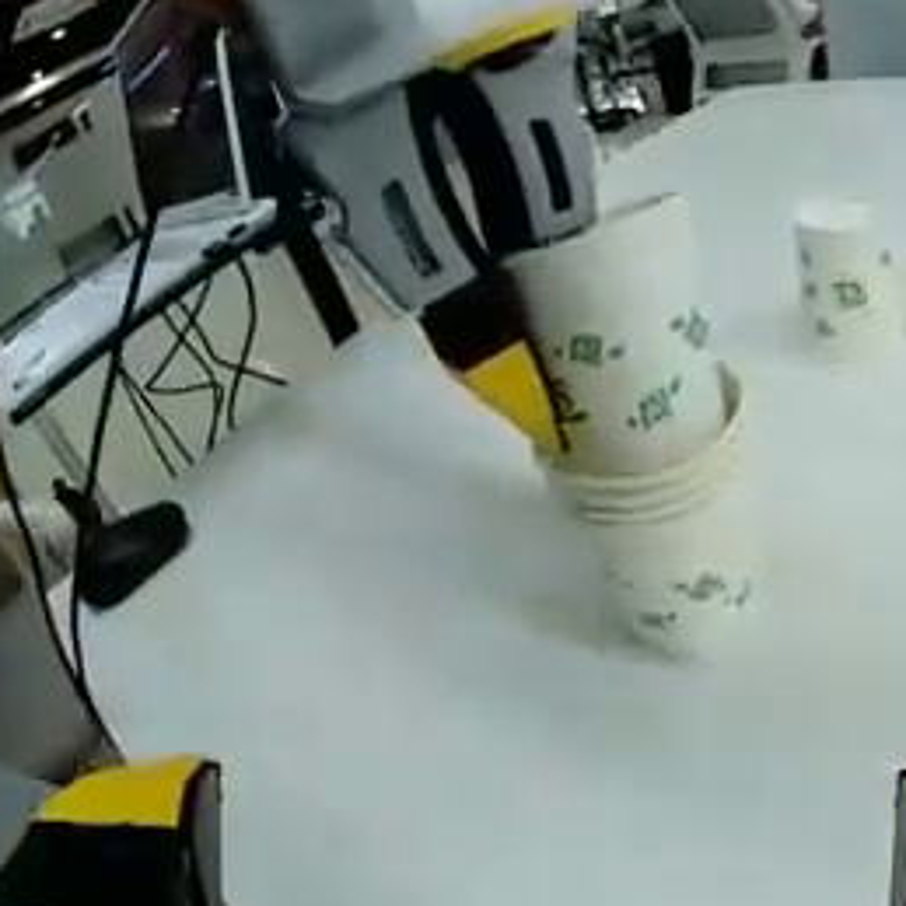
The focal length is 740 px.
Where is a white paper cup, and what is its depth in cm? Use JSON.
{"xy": [613, 323], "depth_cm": 20.2}
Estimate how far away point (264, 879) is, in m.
0.23
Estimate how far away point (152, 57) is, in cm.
57.0
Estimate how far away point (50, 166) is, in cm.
442.5
